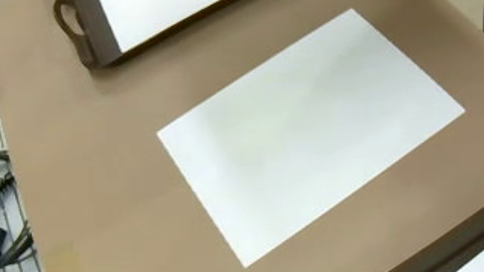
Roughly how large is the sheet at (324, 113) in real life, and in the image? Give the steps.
Physical span ≈ 29.3 cm
Opposite edges: (201, 200), (405, 57)
Apparent span = √((405 - 201)² + (200 - 57)²) = 249 px
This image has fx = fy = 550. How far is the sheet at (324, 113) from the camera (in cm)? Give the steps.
Distance from the camera = focal length × physical span / apparent span = 550 × 29.3 / 249 = 64.7 cm
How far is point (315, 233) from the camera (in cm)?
55.7
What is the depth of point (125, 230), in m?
0.59
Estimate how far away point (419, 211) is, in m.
0.55
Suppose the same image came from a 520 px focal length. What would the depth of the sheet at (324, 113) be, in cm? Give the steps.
Distance from the camera = focal length × physical span / apparent span = 520 × 29.3 / 249 = 61.2 cm
